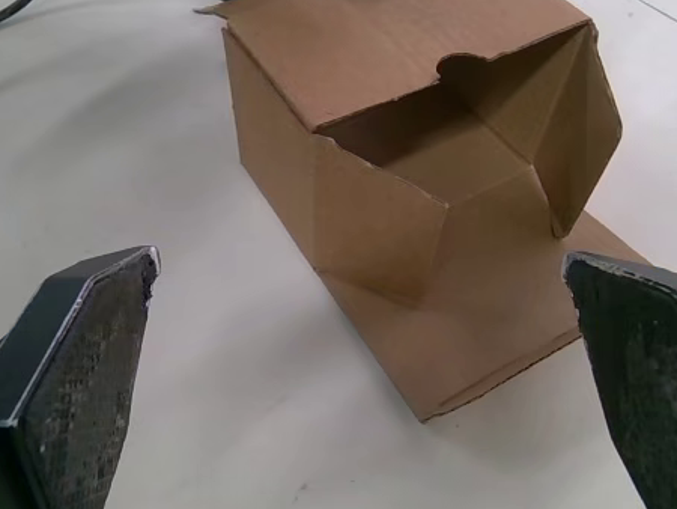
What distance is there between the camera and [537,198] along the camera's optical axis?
0.770ft

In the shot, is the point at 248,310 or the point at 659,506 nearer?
the point at 659,506

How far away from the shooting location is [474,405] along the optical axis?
0.609 ft

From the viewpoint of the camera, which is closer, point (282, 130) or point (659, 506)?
point (659, 506)

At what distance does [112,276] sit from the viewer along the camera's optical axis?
0.080 metres

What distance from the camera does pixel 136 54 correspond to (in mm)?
289

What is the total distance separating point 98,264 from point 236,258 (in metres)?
0.134

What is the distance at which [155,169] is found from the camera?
245 mm

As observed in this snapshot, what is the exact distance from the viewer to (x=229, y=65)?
0.207 metres

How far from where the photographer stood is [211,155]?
0.816ft

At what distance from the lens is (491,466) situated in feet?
0.570

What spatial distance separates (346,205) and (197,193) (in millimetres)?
84

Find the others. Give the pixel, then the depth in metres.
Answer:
[581, 113], 0.203 metres

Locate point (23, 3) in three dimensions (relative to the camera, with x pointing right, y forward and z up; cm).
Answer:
(-17.8, 31.1, 14.2)

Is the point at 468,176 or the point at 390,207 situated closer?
the point at 390,207

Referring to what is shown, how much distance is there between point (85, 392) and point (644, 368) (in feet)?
0.240

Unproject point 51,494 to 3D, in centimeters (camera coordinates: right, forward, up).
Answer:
(-3.2, 6.2, -2.6)

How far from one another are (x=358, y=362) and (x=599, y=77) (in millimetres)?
118
